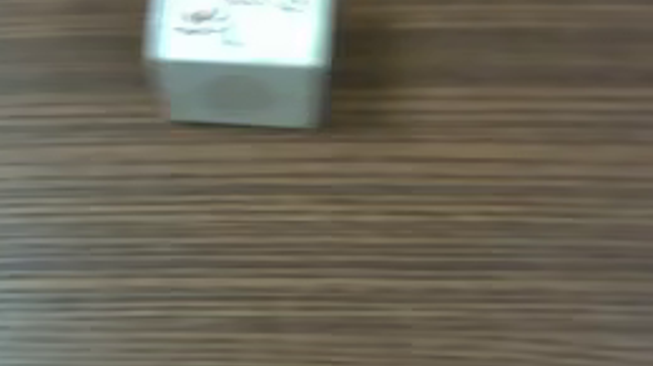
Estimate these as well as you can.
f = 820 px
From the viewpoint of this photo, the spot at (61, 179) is 17.1 cm away.
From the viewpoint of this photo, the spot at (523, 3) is 19.2 cm away.
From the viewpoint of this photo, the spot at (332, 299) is 16.7 cm away.
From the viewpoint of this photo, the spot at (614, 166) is 18.1 cm away.
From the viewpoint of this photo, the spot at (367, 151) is 17.8 cm away.
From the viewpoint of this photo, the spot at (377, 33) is 18.7 cm away.
